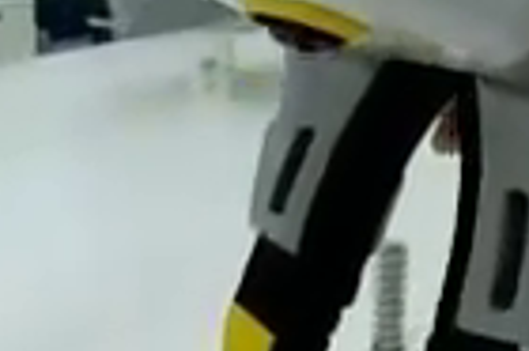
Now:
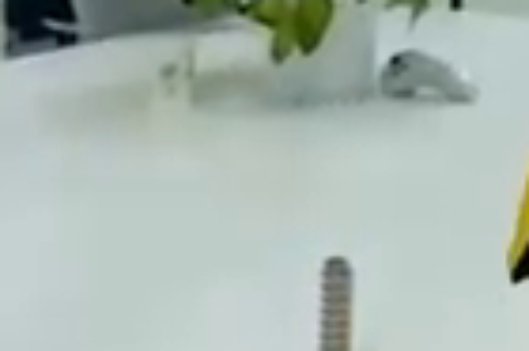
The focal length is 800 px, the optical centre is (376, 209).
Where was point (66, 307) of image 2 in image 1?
[113, 294]
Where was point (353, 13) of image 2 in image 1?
hidden
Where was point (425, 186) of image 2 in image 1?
hidden
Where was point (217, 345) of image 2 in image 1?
hidden
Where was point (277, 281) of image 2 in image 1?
hidden
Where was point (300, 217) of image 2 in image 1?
hidden
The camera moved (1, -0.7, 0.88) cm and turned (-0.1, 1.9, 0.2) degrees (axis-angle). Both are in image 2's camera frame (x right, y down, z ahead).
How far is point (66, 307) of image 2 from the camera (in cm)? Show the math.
Same point in image 1: (113, 294)
Lens distortion: too large to triangulate
Estimated depth: about 42.3 cm
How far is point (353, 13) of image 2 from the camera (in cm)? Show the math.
Same point in image 1: hidden, so can't triangulate
Estimated depth: about 92.0 cm
